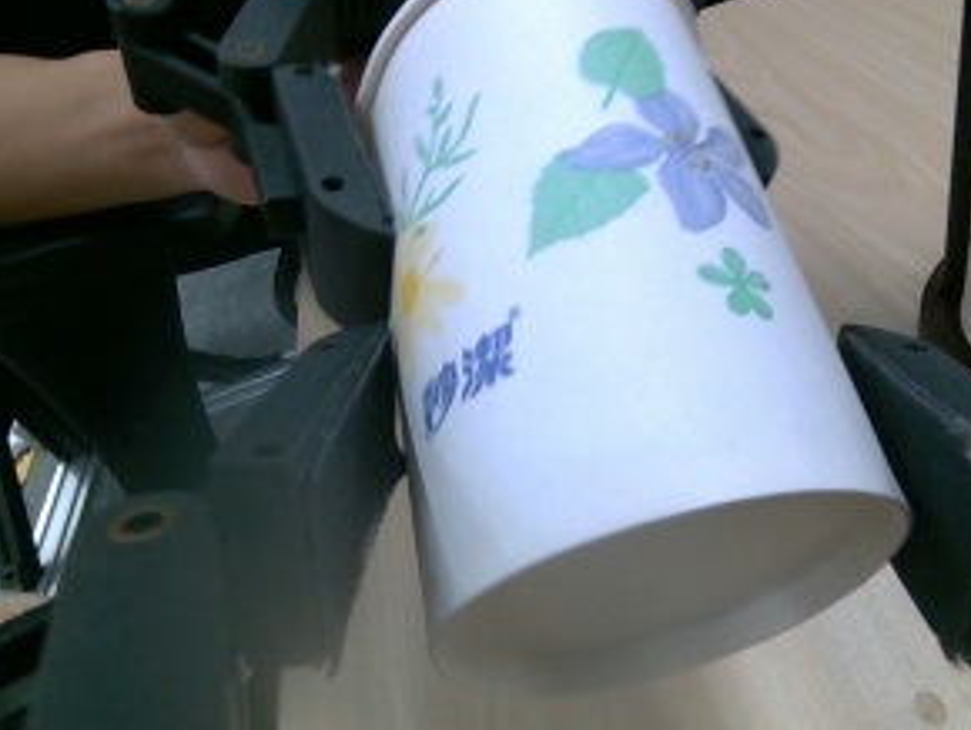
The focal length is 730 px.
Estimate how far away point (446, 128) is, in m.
0.078
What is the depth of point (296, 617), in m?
0.062
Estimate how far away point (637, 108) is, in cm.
7.4
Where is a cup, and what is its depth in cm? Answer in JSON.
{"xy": [611, 329], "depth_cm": 6.2}
